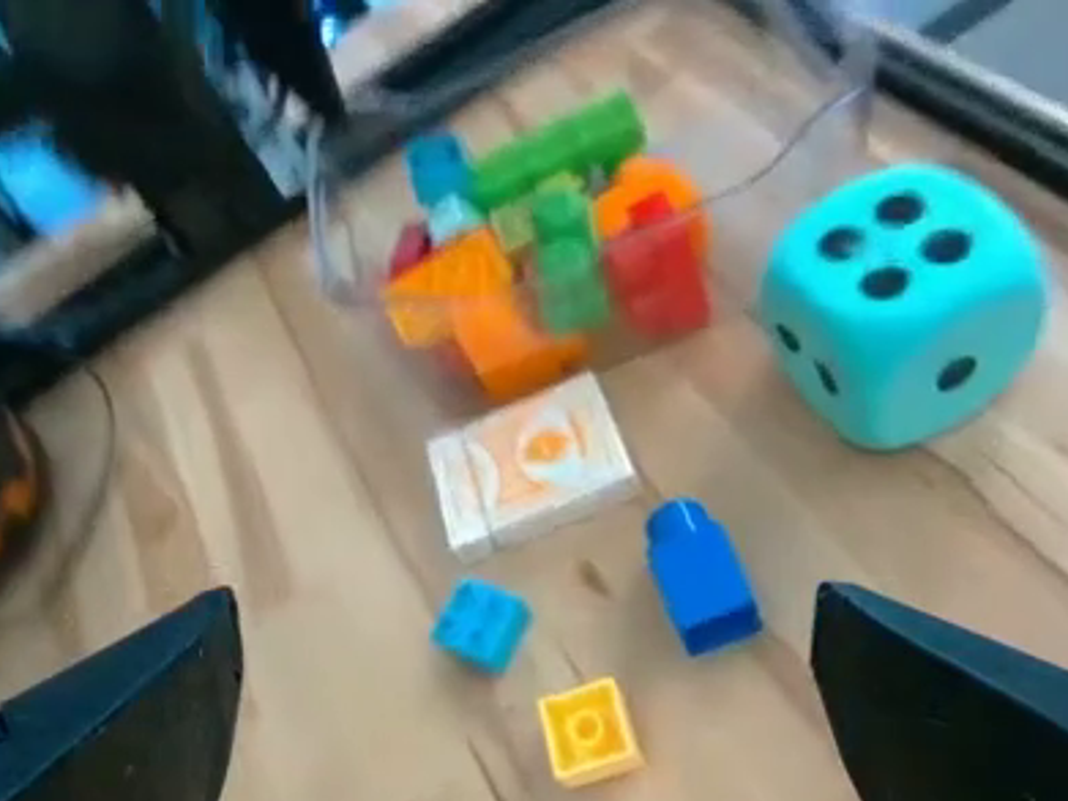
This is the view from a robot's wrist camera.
- object width the small yellow block at column 591, row 739: 3.5 cm.
- estimated width of the blue block at column 695, row 564: 3.2 cm.
- the blue block at column 695, row 564 estimated length: 6.2 cm.
